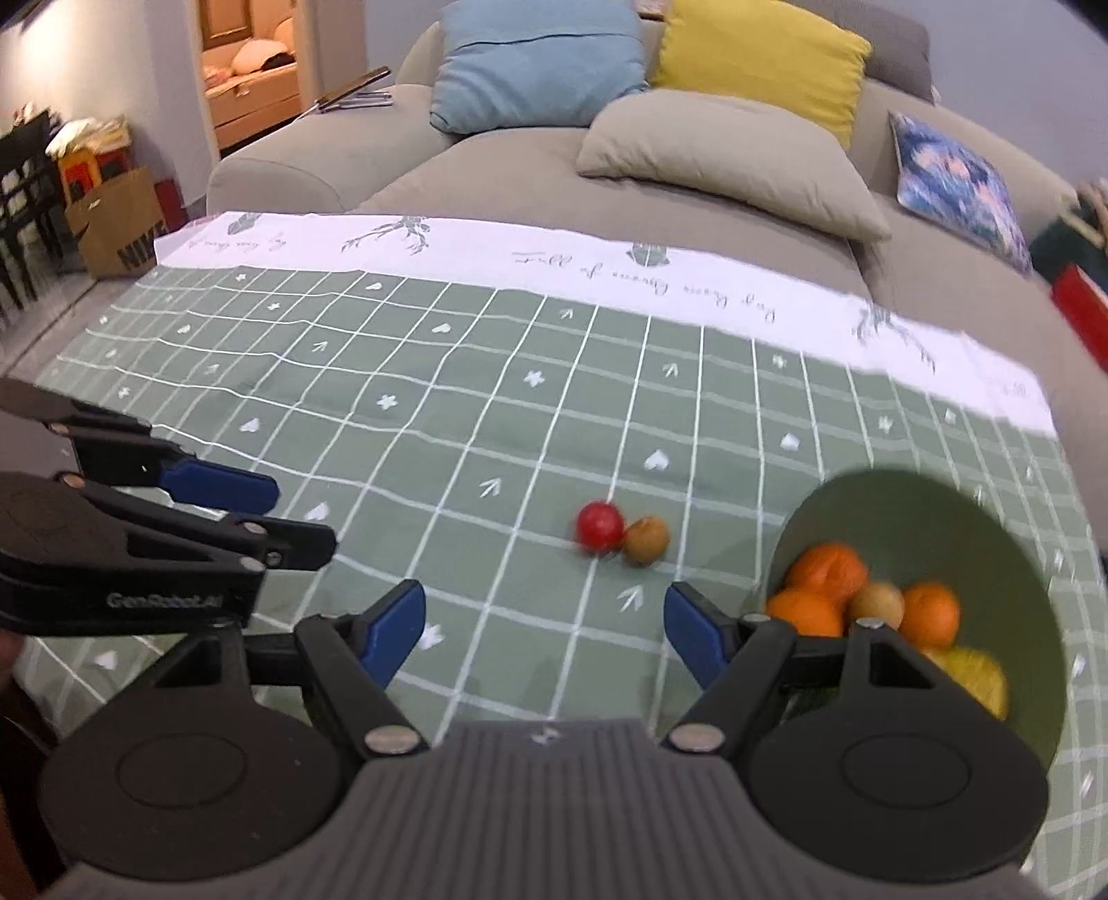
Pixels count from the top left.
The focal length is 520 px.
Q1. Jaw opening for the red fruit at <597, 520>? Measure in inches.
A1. 1.0

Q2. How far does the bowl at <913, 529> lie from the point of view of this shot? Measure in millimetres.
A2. 236

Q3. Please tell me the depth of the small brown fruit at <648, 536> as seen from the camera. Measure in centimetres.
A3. 27.1

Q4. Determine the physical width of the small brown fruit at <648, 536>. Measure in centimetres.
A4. 2.8

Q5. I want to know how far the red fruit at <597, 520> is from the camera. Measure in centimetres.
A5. 27.6

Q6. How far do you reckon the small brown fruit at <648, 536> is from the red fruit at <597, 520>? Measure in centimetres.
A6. 2.8

